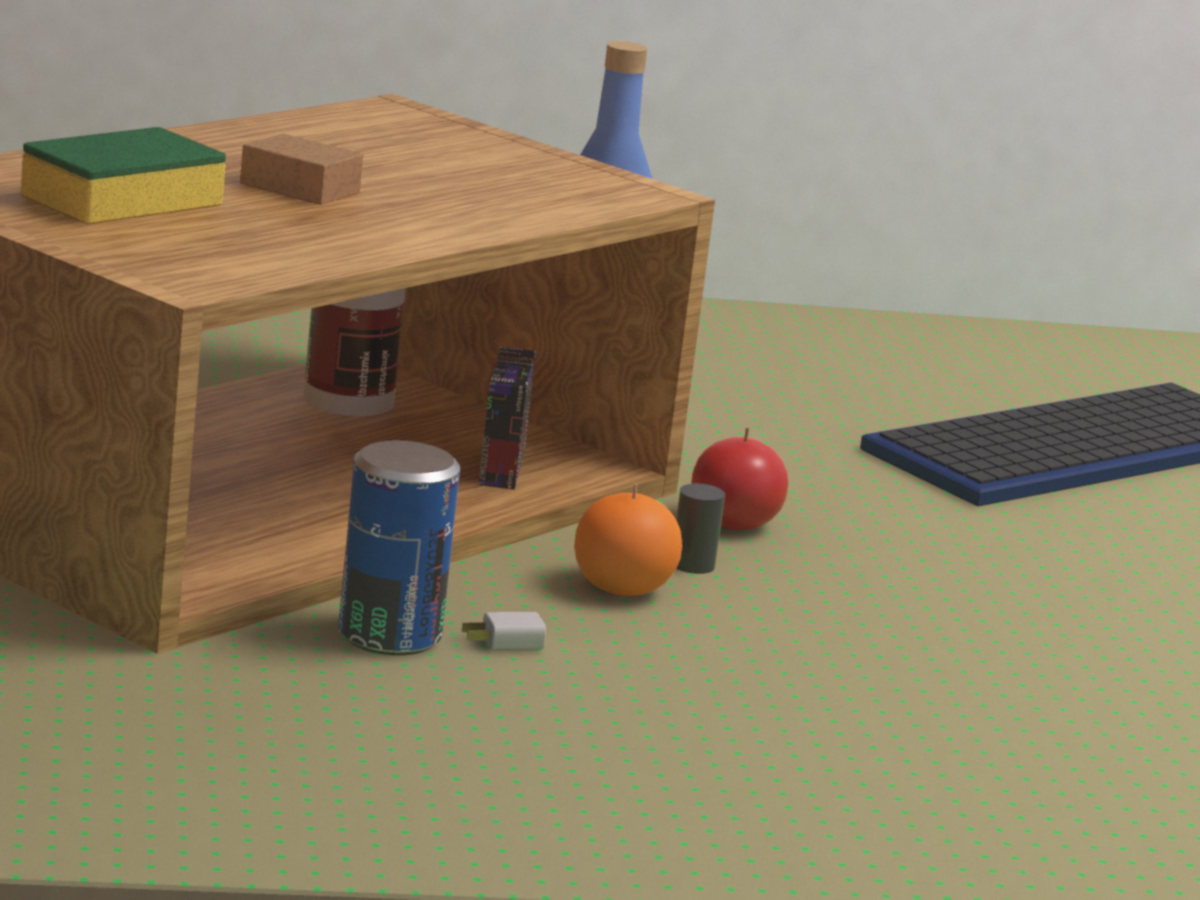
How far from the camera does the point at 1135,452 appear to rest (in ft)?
8.215

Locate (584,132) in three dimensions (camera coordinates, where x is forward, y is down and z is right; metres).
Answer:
(2.754, -0.272, -0.013)

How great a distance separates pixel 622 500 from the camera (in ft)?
6.991

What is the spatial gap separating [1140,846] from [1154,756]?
134 millimetres

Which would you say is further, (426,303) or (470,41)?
(470,41)

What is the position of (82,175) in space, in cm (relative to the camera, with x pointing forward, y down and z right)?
(203.1, -17.3, -32.7)

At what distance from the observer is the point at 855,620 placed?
215.4cm

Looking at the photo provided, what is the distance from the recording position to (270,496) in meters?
2.201

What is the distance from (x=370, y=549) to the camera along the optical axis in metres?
1.987

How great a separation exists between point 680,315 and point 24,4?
0.697 m

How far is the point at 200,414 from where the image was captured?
7.677 feet

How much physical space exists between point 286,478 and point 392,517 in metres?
0.277

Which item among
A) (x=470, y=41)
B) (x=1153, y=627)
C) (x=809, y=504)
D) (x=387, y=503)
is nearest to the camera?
(x=387, y=503)

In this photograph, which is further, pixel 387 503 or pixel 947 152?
pixel 947 152

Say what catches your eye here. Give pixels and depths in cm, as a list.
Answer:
- sponge (122, 174): 204.4 cm
- cylinder (699, 527): 218.9 cm

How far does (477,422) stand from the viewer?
239.3 centimetres

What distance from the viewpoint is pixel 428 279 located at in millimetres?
2060

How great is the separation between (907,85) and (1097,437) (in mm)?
412
